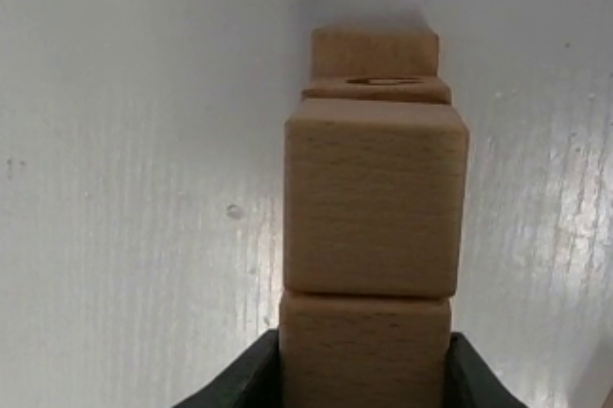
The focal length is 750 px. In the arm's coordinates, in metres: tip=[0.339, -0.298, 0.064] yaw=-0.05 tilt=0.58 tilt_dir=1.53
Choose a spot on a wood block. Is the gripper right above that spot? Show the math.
Wood block: at (365, 384)
Where the gripper would land: (364, 343)
Gap right in the image ~ 0.001 m
Gap up in the image ~ 0.000 m
Image right, in the arm's axes = (cos(yaw), sin(yaw)) = (cos(-0.05), sin(-0.05)) = (0.999, -0.050)
Image up, in the arm's axes = (-sin(yaw), cos(yaw)) = (0.050, 0.999)
Move = gap right * image right + gap up * image up = 0.001 * (0.999, -0.050) + 0.000 * (0.050, 0.999) = (0.001, 0.000) m
New position = tip + move = (0.339, -0.298) + (0.001, 0.000) = (0.340, -0.298) m
Distance to move = sqrt(0.001**2 + 0.000**2) = 0.001 m
Lined up (within 0.02 m)? 0.001 < 0.02, so yes
